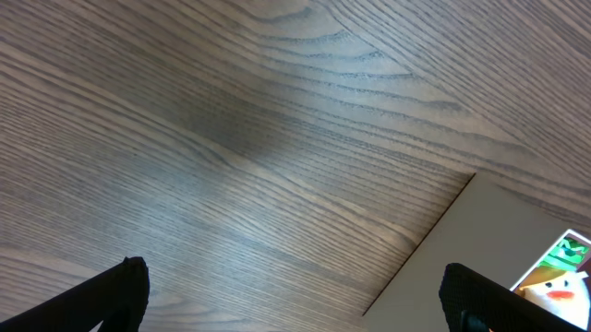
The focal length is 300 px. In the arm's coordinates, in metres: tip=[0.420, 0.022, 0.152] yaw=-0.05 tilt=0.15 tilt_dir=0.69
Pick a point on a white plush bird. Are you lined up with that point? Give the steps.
White plush bird: at (559, 294)
Going straight down, the gripper lands at: (273, 140)
Offset right in the picture ≈ 0.261 m
Offset up in the picture ≈ -0.138 m
Picture right, in the arm's axes = (cos(yaw), sin(yaw)) = (cos(-0.05), sin(-0.05)) = (0.999, -0.050)
Picture up, in the arm's axes = (-sin(yaw), cos(yaw)) = (0.050, 0.999)
Move = offset right · picture right + offset up · picture up = 0.261 · (0.999, -0.050) + (-0.138) · (0.050, 0.999) = (0.254, -0.151) m
Target = tip + move = (0.420, 0.022) + (0.254, -0.151) = (0.674, -0.129) m
Length of the move = √(0.254² + (-0.151)²) = 0.295 m
Lined up (within 0.02 m)? 0.295 ≥ 0.02, so no
